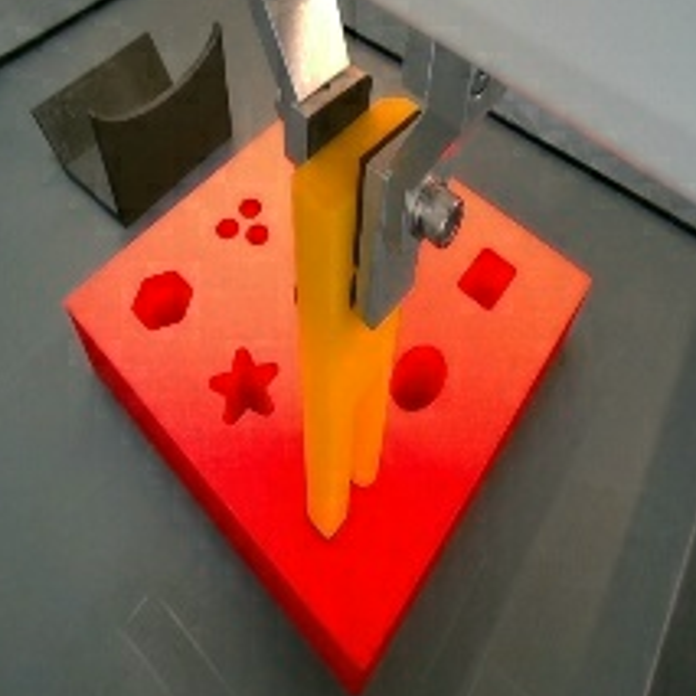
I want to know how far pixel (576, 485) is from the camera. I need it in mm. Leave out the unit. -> 311
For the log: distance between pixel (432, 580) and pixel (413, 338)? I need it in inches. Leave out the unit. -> 4.0
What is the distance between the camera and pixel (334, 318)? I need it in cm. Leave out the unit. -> 13.9
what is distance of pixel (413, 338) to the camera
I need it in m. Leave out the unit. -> 0.293
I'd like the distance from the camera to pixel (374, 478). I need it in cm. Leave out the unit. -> 24.8
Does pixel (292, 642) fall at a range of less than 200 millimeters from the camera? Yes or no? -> no
